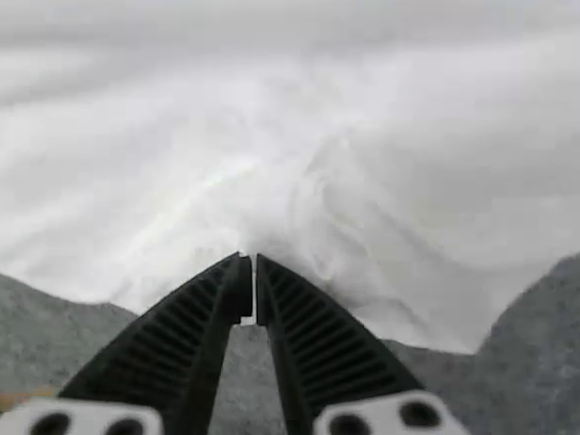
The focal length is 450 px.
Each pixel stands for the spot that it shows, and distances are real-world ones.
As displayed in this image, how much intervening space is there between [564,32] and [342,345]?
0.297 ft

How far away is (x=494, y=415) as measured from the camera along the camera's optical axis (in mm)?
201

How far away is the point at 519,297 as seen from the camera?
0.517 ft

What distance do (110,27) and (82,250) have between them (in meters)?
0.079

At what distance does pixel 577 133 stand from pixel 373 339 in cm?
7.9

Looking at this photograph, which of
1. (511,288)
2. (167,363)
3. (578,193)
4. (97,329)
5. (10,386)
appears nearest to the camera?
(167,363)

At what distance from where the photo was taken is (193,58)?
0.401 feet

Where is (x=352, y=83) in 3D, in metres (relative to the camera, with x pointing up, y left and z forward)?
(0.036, -0.017, 0.121)

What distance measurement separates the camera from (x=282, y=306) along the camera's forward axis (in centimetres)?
11.0

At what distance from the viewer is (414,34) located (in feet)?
0.370

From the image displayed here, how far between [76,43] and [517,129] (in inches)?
4.78

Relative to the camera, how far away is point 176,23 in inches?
4.59

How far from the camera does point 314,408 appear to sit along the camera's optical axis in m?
0.082

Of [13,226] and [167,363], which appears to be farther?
[13,226]

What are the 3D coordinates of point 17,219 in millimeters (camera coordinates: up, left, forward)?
(-1, 95, 155)

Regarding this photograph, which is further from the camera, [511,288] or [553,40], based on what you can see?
[511,288]

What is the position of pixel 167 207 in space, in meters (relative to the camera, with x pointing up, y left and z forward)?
(0.003, 0.040, 0.148)

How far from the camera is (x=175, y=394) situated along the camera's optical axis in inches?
3.26

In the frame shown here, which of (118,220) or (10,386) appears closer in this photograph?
(118,220)

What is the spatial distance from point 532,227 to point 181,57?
11.4 centimetres

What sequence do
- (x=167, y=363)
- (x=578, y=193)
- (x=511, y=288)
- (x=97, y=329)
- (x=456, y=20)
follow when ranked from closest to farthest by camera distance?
(x=167, y=363)
(x=456, y=20)
(x=578, y=193)
(x=511, y=288)
(x=97, y=329)

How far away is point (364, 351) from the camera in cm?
9.4
